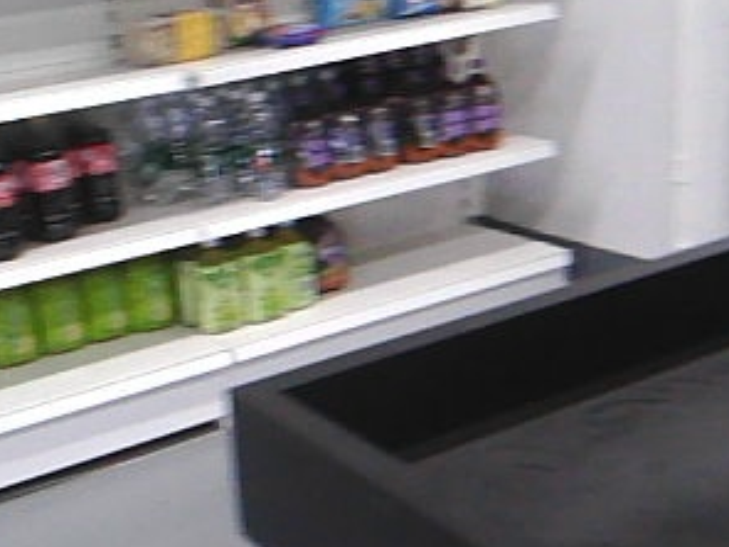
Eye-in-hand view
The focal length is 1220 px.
Camera-wise, pixel (321,33) or pixel (690,282), which is closer? Reply in plain English.
=> Pixel (690,282).
How far from pixel (690,282) is pixel (203,242)? Reply in plain English.
=> I get 5.9 feet.
What's the additional depth of pixel (62,375) compared with pixel (272,417)? Reply in plain English.
=> Around 5.8 feet, I think.
Range to pixel (203,242)? Reply in plain English.
=> 8.7 feet from the camera.
Depth of pixel (314,176) from the viewer? Reply in plain English.
=> 8.8 feet from the camera.
how far away is pixel (321,25) from the camera in this shot
Reply in plain English.
=> Approximately 9.3 feet.
